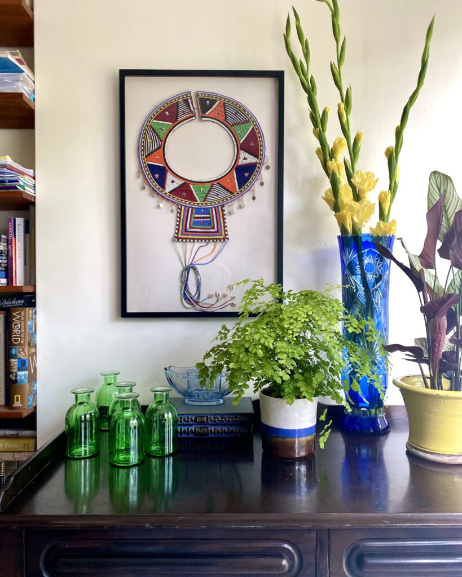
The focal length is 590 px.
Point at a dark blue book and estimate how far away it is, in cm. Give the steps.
Position in the image: (215, 412)
Edge pixels: (177, 412), (253, 413)
Apparent span = √((253 − 177)² + (413 − 412)²) = 76 px
Actual span ≈ 15.1 cm
Distance = focal length × actual span / apparent span = 590 × 15.1 / 76 = 117.2 cm
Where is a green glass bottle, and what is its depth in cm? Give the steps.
Position in the image: (127, 432)
Edge pixels: (125, 466), (128, 393)
Apparent span = √((128 − 125)² + (466 − 393)²) = 73 px
Actual span ≈ 13.5 cm
Distance = focal length × actual span / apparent span = 590 × 13.5 / 73 = 109.1 cm
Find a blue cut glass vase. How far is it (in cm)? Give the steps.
Position in the image: (365, 305)
Edge pixels: (365, 234), (367, 431)
Apparent span = √((367 − 365)² + (431 − 234)²) = 197 px
Actual span ≈ 41.1 cm
Distance = focal length × actual span / apparent span = 590 × 41.1 / 197 = 123.1 cm
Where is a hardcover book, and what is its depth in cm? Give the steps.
Position in the image: (22, 358)
Edge pixels: (22, 408), (23, 308)
Apparent span = √((23 − 22)² + (408 − 308)²) = 100 px
Actual span ≈ 22.0 cm
Distance = focal length × actual span / apparent span = 590 × 22.0 / 100 = 129.8 cm
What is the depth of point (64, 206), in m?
1.33
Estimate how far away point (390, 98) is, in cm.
134.0
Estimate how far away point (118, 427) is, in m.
1.09
